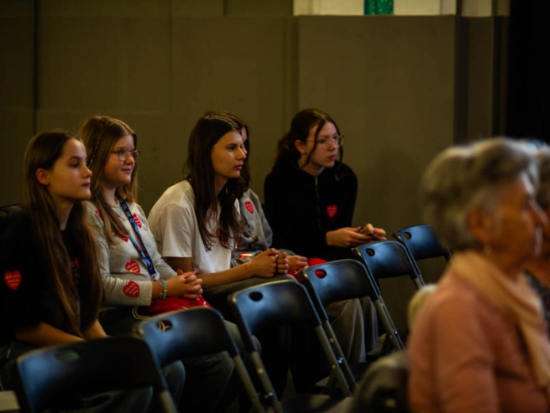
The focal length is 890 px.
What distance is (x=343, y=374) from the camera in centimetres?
321

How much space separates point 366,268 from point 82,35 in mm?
2580

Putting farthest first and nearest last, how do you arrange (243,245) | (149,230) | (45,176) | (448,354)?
(243,245) → (149,230) → (45,176) → (448,354)

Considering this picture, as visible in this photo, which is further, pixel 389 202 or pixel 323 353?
pixel 389 202

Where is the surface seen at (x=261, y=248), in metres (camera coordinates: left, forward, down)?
(0.07, 4.73, 0.23)

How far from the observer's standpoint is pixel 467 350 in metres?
1.78

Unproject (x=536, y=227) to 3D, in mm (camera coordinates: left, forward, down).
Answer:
(-564, 1915, 45)

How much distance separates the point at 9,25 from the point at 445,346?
4.40 metres

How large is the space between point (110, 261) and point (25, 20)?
96.1 inches

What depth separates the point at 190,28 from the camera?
5449 mm

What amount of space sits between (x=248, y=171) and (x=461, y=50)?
1900 millimetres

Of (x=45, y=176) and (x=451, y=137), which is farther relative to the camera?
(x=451, y=137)

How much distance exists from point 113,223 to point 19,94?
7.25ft

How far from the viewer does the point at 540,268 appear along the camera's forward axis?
2.57 metres

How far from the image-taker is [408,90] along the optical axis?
5.51m

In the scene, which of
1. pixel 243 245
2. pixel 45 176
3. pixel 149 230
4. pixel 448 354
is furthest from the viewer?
pixel 243 245

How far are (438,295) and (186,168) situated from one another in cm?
268

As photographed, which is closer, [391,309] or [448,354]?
[448,354]

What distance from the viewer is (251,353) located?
2.87 meters

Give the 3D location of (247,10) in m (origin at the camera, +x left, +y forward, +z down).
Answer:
(0.17, 5.54, -1.22)

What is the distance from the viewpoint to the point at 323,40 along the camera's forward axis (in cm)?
545

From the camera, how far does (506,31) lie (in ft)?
18.2

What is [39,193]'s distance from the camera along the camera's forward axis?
316 centimetres
